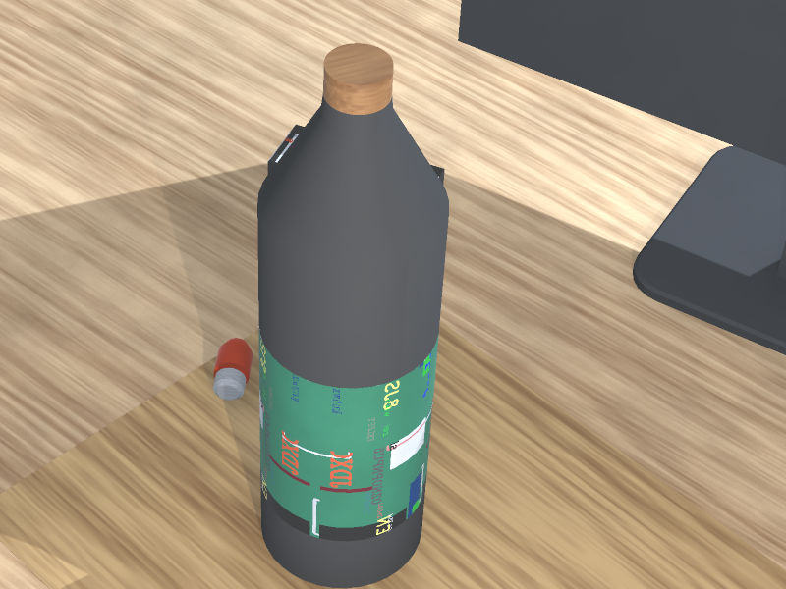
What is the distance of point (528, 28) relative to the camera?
1156mm

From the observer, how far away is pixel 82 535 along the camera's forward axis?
3.200 feet

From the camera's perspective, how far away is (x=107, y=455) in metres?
1.017

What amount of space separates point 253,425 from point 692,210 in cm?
33.4

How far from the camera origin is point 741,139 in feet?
3.674

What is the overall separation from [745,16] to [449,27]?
1.032ft

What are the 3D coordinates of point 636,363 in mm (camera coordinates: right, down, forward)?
(146, 42, 1088)

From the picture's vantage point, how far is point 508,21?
45.68 inches

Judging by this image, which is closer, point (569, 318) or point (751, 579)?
point (751, 579)

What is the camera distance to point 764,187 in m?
1.197

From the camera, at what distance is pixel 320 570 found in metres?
0.949

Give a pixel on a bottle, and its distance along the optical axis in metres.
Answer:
(348, 332), 0.825 metres

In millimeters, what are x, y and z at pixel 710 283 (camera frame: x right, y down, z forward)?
(198, -7, 1127)

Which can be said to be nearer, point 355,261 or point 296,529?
point 355,261

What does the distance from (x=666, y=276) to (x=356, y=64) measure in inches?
16.21

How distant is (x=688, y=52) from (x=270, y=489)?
1.266ft

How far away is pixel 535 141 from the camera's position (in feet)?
4.060
